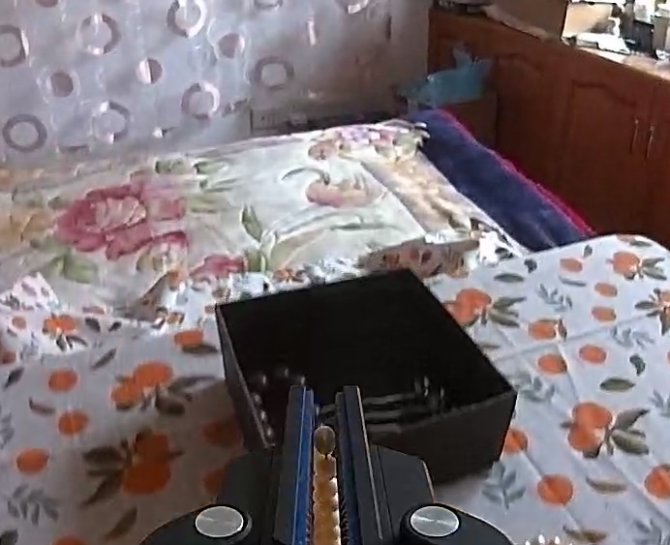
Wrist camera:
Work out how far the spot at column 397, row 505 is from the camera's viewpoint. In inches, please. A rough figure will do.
~3 in.
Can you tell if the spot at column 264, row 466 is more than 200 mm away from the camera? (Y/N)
N.
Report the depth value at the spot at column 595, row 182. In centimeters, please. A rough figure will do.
~166 cm.
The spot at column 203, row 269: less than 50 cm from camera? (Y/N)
N.
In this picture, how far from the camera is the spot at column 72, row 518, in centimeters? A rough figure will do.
~28 cm.
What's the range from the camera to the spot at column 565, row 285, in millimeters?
~466 mm.
